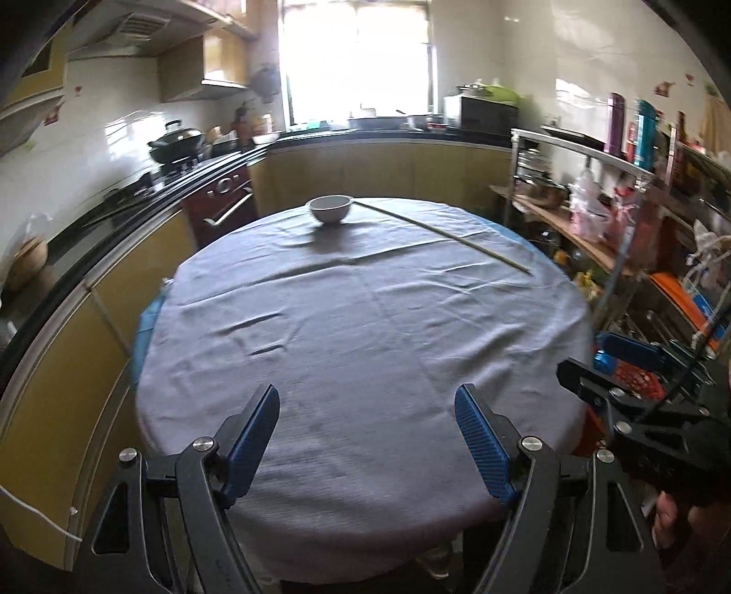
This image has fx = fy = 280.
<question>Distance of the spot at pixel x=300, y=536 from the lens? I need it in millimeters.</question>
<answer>188 mm</answer>
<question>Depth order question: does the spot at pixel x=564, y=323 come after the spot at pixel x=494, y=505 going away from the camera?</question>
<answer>yes</answer>
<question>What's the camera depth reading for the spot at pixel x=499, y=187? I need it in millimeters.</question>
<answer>1492 mm</answer>
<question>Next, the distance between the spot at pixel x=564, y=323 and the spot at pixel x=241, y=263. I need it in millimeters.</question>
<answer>631 mm</answer>
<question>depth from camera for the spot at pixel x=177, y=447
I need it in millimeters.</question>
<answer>245 mm</answer>
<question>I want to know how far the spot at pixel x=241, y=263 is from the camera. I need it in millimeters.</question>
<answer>562 mm</answer>
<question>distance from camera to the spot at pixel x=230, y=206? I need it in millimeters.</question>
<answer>975 mm</answer>
